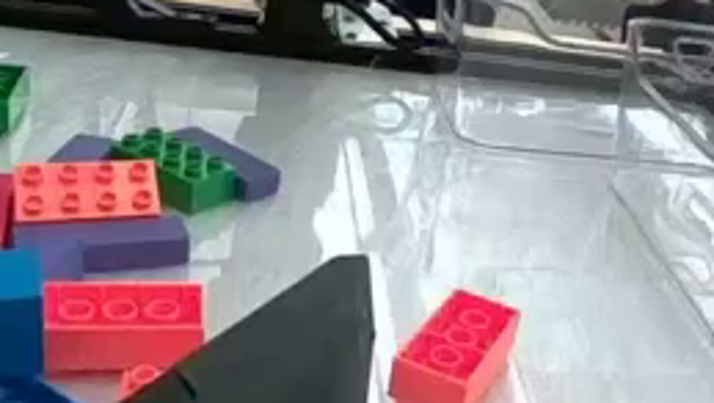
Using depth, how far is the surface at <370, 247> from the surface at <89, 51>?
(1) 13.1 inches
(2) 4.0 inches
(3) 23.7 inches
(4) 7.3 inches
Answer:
(1) 13.1 inches
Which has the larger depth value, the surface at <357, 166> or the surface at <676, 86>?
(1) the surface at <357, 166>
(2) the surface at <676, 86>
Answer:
(2) the surface at <676, 86>
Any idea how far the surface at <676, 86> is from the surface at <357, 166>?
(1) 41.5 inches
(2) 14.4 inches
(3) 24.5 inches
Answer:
(2) 14.4 inches
